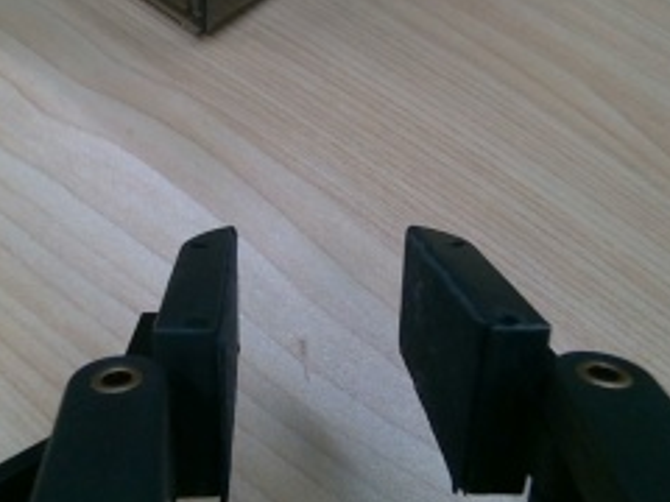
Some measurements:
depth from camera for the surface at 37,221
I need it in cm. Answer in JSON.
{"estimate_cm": 14.3}
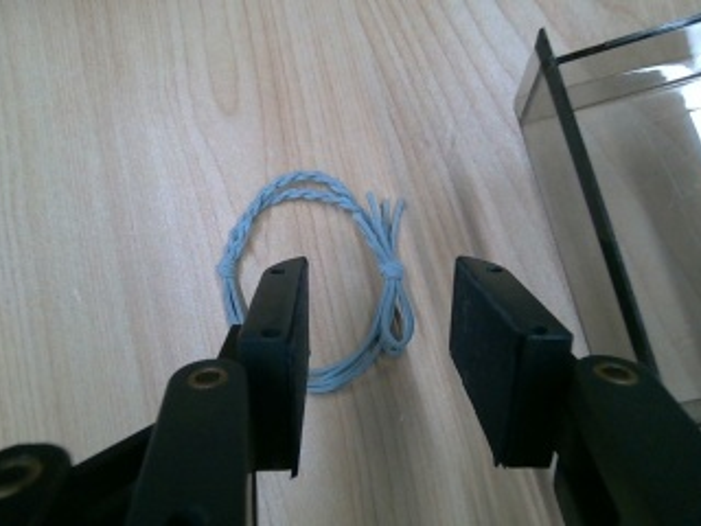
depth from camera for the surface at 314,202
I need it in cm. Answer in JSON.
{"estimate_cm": 14.2}
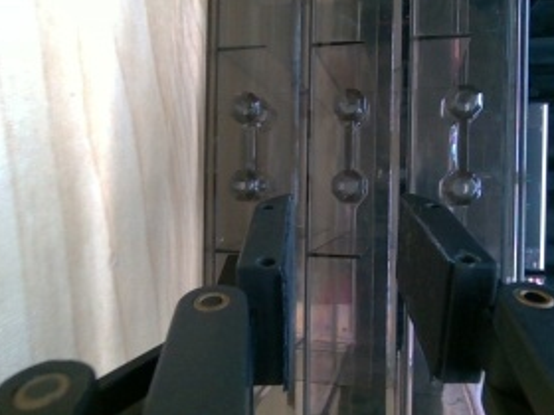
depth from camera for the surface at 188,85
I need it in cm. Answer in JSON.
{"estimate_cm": 14.5}
